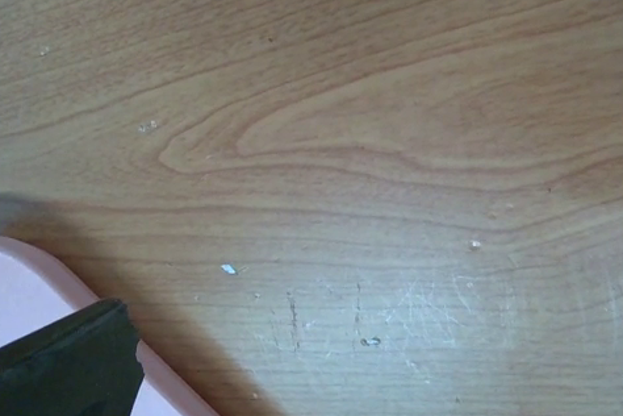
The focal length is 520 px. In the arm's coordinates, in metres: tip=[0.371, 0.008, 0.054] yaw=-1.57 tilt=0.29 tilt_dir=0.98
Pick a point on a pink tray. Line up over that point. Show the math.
Pink tray: pixel (9, 271)
Going straight down, the gripper lands at: (427, 238)
Gap right in the image ≈ -0.129 m
Gap up in the image ≈ -0.021 m
Image right, in the arm's axes = (cos(yaw), sin(yaw)) = (cos(-1.57), sin(-1.57)) = (0.001, -1.000)
Image up, in the arm's axes = (-sin(yaw), cos(yaw)) = (1.000, 0.001)
Move = gap right × image right + gap up × image up = -0.129 × (0.001, -1.000) + (-0.021) × (1.000, 0.001) = (-0.021, 0.129) m
New position = tip + move = (0.371, 0.008) + (-0.021, 0.129) = (0.350, 0.137) m
Distance to move = √((-0.021)² + 0.129²) = 0.131 m
Lined up before the move (within 0.02 m)? 0.131 ≥ 0.02, so no
